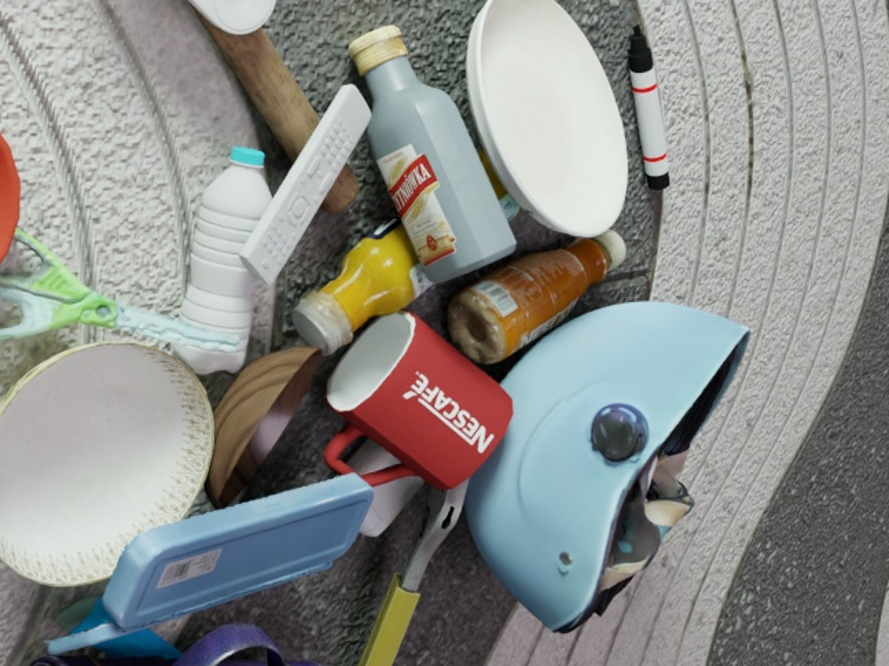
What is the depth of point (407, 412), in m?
0.819
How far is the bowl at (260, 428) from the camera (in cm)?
79.1
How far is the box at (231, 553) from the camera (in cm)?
77.8
